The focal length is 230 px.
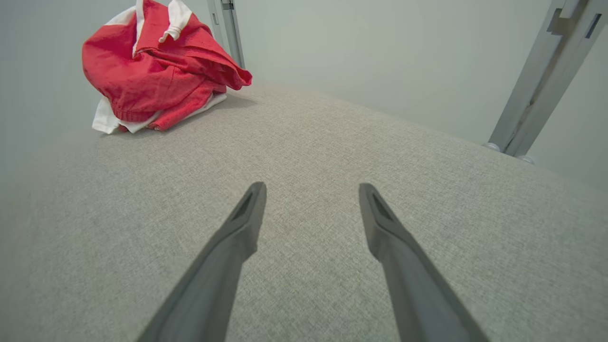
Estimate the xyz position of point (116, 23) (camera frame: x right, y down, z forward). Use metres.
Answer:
(-0.274, -0.213, 0.331)

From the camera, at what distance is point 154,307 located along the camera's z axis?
0.473 ft

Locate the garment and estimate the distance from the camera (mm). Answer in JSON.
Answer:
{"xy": [156, 76], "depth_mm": 296}

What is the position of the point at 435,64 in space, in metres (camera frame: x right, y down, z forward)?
(0.295, -0.235, 0.517)

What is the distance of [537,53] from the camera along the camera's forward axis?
0.395 meters

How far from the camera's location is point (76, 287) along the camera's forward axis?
0.161m

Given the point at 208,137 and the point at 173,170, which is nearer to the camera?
the point at 173,170

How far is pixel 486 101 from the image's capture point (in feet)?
1.577

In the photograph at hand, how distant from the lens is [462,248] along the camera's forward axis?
0.159 m

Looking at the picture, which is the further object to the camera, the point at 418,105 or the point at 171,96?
the point at 418,105

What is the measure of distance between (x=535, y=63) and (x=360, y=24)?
1.242 ft

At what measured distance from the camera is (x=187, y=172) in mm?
246

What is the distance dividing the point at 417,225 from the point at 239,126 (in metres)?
0.246

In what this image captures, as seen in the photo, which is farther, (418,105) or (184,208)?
(418,105)

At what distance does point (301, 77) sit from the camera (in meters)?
0.821

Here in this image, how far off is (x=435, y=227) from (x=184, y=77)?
348mm

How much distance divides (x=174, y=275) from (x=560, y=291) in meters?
0.245

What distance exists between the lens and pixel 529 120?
0.445 meters
